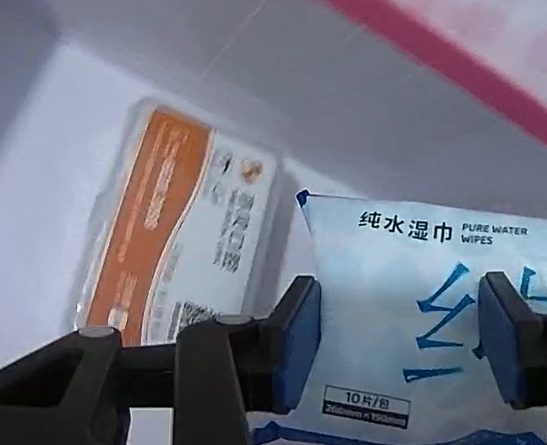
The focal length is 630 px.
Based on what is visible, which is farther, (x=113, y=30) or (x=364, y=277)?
(x=113, y=30)

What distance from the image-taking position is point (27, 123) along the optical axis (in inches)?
8.70

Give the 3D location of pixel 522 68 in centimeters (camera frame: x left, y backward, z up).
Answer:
(-9.3, -22.0, 5.8)

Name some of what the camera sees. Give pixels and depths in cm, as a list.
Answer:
- small orange-and-white wrapped packet (186, 231): 20.6 cm

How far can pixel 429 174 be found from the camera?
24.2cm

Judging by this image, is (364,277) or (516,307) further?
(364,277)

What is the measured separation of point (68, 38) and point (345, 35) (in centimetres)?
11.4

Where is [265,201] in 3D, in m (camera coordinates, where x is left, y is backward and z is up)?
(0.003, -0.223, 0.007)

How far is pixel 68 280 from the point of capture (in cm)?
21.6

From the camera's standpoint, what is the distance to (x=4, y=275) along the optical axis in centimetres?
20.6

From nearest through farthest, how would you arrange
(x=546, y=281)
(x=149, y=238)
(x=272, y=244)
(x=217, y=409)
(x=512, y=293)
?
1. (x=217, y=409)
2. (x=512, y=293)
3. (x=546, y=281)
4. (x=149, y=238)
5. (x=272, y=244)

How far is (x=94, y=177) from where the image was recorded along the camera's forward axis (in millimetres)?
229

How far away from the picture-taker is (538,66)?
0.219 metres

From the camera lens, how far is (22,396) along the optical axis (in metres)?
0.087

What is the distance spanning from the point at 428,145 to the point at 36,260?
146 mm

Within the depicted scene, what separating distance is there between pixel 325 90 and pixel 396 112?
2.5 centimetres

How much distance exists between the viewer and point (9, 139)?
21.7 cm
